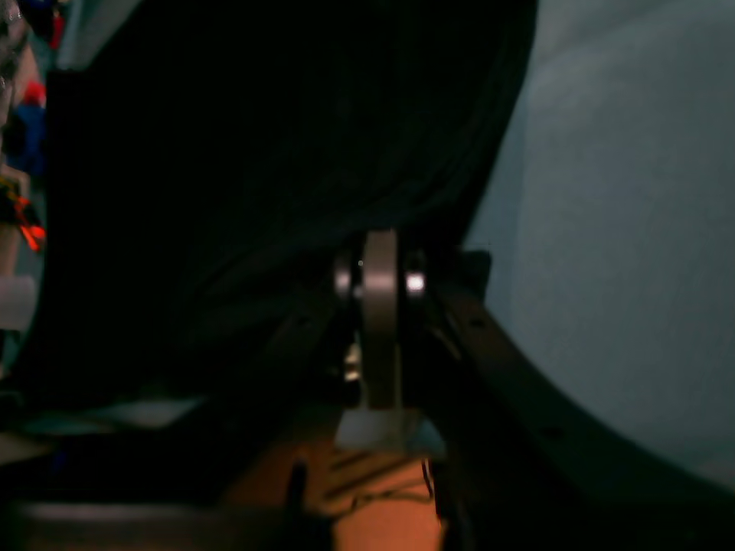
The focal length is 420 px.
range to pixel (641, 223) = 14.7 centimeters
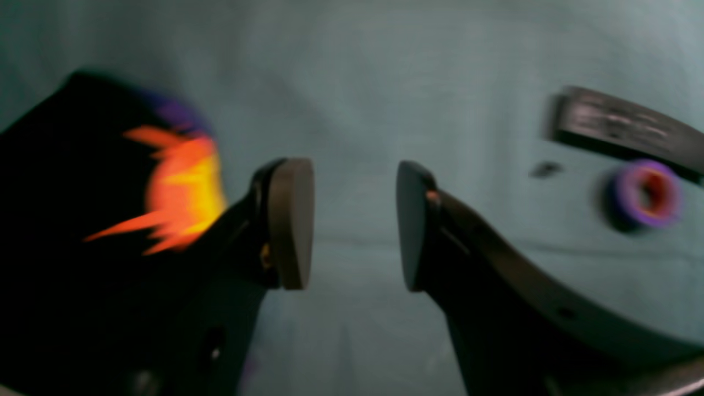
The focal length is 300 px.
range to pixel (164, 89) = 21.7 centimeters
